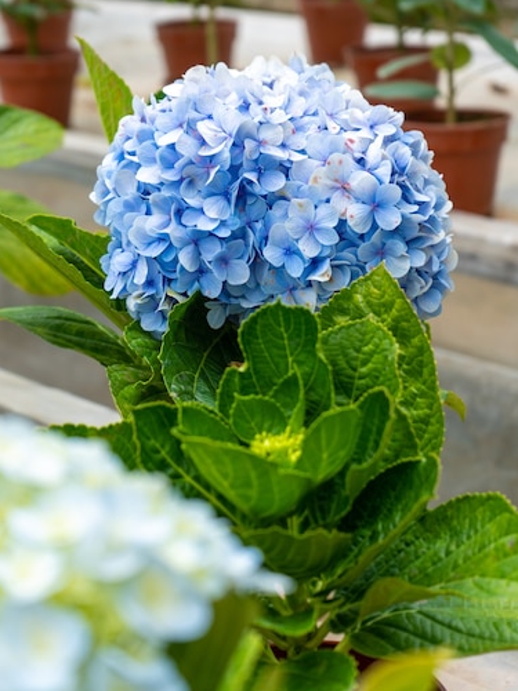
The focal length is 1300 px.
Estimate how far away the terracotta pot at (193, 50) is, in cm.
327.0
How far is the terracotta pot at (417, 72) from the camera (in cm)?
295.9
